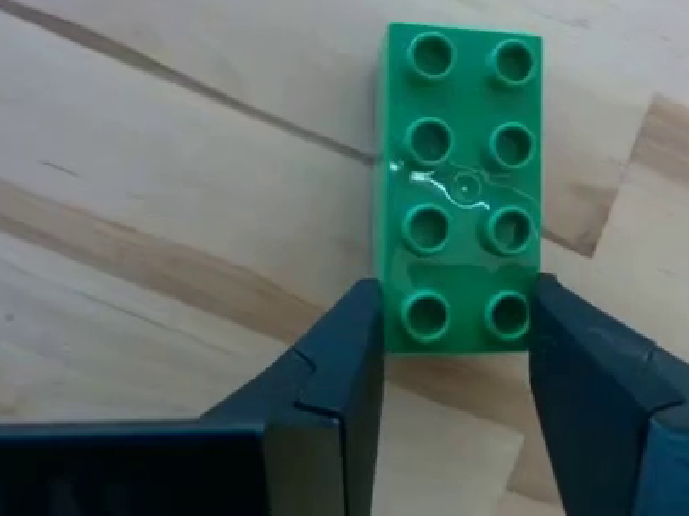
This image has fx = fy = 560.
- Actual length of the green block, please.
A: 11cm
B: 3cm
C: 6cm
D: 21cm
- C: 6cm
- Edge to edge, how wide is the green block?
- 3cm.
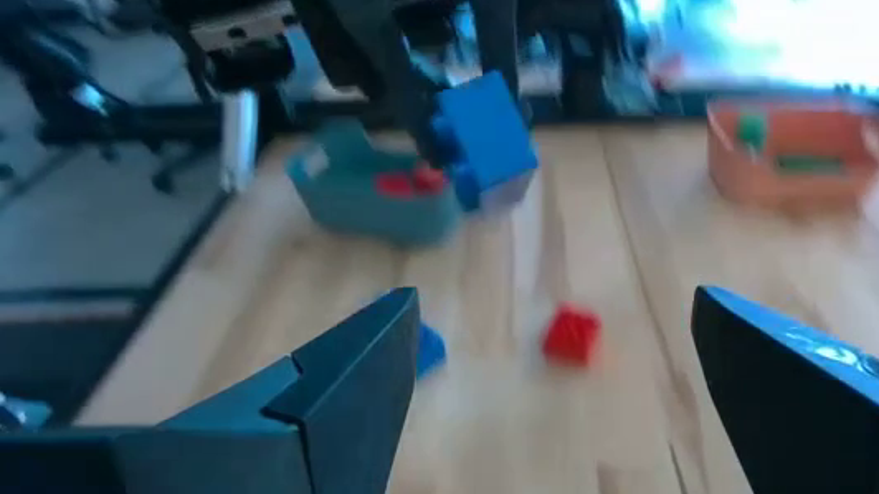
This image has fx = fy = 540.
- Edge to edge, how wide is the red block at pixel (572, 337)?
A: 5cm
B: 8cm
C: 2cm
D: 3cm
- D: 3cm
